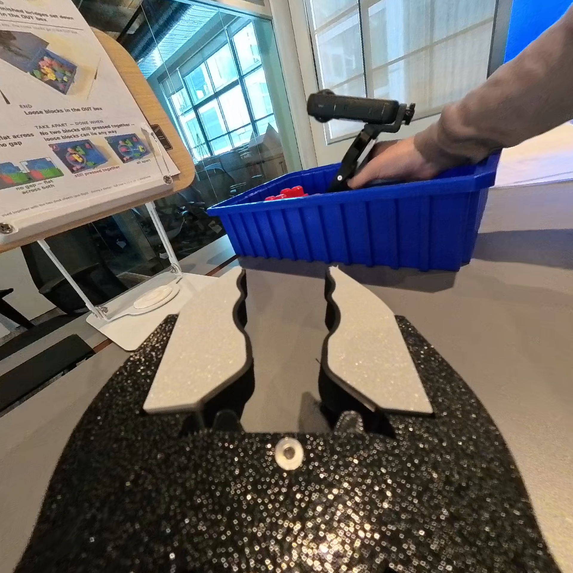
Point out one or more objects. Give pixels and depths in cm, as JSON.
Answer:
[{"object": "grey counter", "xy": [511, 340], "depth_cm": 17.7}, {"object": "wooden board", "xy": [177, 156], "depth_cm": 40.1}]

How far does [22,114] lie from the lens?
276 mm

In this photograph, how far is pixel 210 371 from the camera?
71 mm

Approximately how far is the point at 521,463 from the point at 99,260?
1.500 m

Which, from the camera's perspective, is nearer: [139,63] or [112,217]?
[112,217]

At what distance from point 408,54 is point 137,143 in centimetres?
410.2

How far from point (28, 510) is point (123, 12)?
17.857 ft

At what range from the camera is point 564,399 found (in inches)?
5.45

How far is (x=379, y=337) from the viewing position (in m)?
0.083

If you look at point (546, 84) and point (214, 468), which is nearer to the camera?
point (214, 468)

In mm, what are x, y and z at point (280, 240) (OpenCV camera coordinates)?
(-10, -75, 393)

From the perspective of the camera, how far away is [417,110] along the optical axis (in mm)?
3174

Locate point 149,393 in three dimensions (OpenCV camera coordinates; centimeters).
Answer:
(-3.7, 2.9, 6.5)

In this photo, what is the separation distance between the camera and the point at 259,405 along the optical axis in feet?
0.614

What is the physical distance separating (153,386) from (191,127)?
5927mm

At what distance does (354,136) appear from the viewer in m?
3.684

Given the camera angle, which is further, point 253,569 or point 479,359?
point 479,359

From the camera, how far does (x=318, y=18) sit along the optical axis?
10.729 feet
